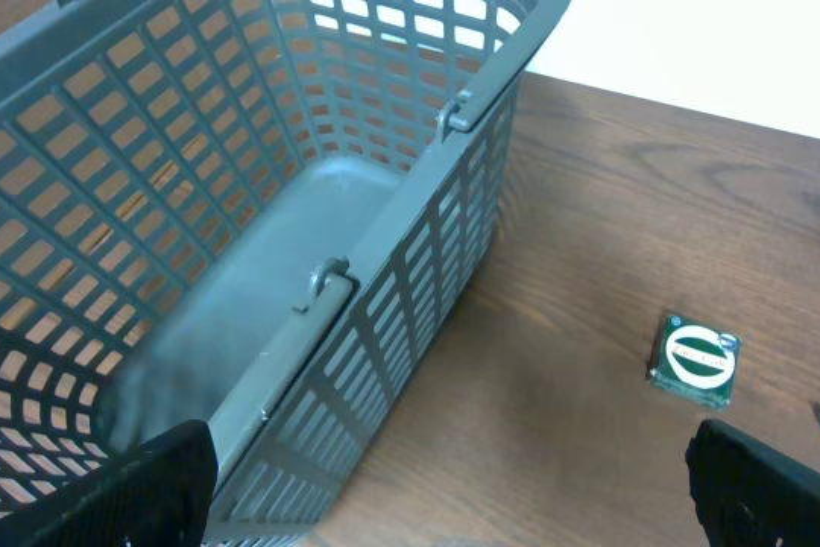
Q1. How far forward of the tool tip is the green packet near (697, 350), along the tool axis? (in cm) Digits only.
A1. 27.7

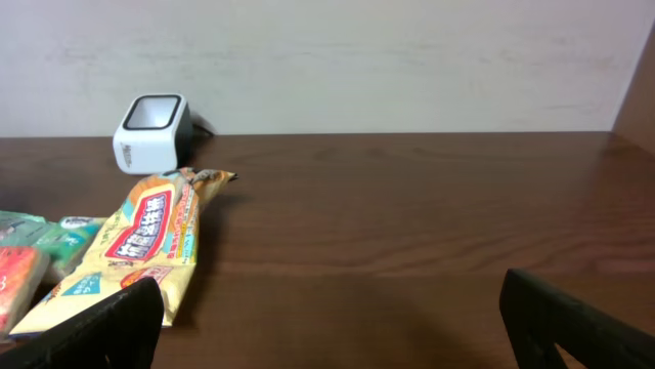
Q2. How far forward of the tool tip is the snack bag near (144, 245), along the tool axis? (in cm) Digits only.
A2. 18.2

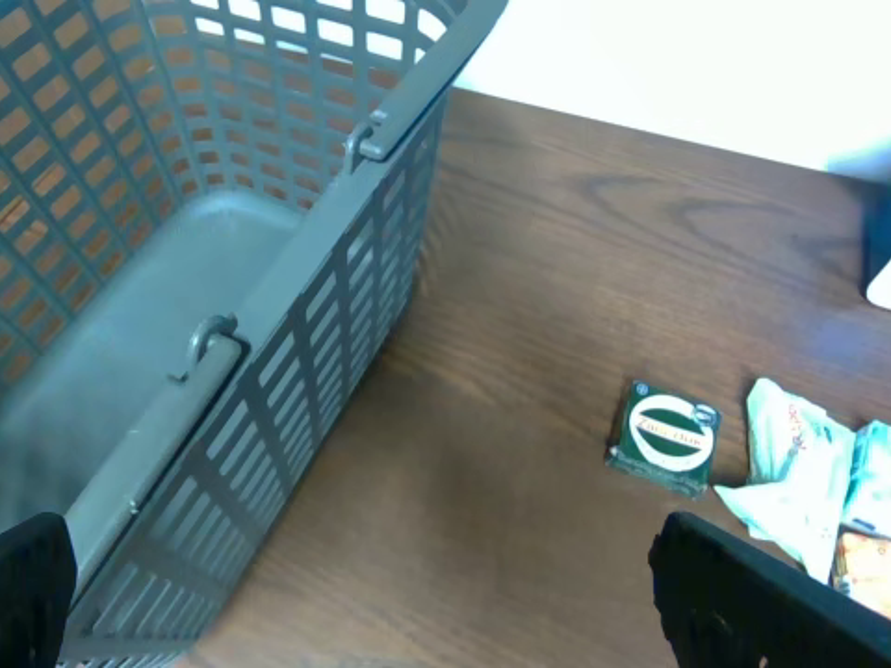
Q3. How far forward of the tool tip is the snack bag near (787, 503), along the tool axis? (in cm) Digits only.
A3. 22.9

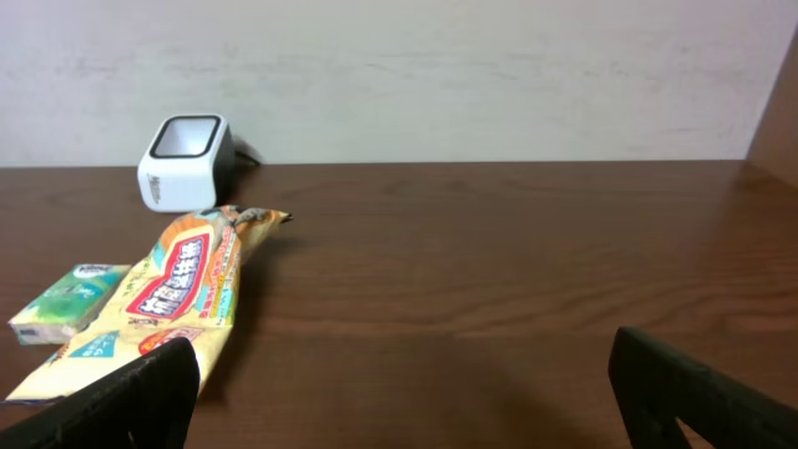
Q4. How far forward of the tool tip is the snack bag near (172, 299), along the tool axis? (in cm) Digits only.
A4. 18.1

